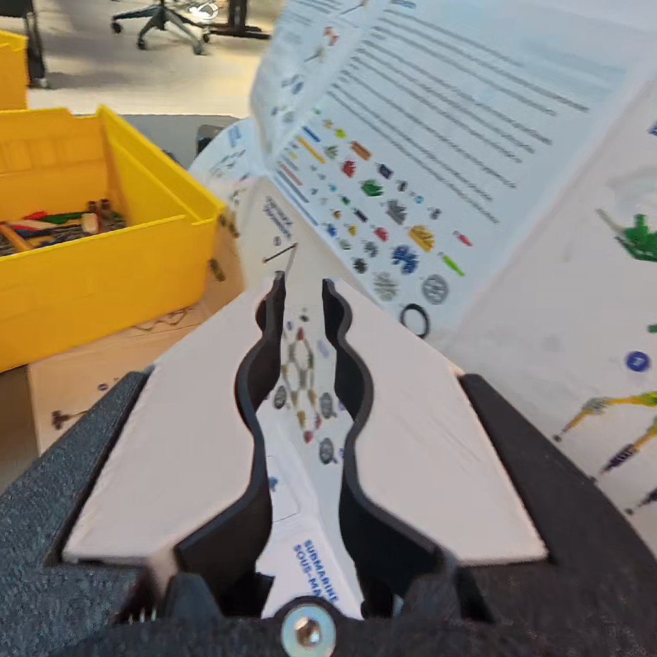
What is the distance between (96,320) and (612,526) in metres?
0.358

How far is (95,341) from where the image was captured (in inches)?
14.48

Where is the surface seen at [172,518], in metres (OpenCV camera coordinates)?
(-0.023, 0.027, 0.067)

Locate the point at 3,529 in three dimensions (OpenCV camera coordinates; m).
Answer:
(-0.046, 0.028, 0.064)

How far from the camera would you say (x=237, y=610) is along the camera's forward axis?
25.0 centimetres

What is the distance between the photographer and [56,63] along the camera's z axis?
2617mm

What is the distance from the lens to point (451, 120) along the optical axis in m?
0.226

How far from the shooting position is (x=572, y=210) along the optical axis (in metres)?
0.180

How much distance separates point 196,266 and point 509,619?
0.365 meters

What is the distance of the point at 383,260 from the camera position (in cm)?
24.8

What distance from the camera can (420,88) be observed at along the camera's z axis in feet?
0.799

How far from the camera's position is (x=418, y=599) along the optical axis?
5.9 centimetres

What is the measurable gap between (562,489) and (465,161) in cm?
17.7

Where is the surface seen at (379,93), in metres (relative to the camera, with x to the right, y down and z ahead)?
(0.028, -0.130, 0.264)

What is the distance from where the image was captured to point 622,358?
169 millimetres

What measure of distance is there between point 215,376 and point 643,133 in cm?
16.4
